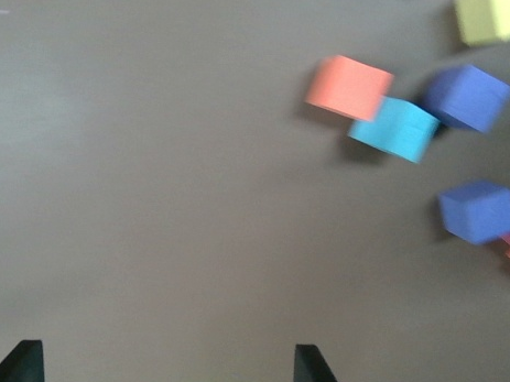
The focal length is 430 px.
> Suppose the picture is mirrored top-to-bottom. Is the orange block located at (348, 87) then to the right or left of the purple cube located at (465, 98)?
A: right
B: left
B
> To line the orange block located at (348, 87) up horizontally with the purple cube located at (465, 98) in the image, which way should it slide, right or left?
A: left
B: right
B
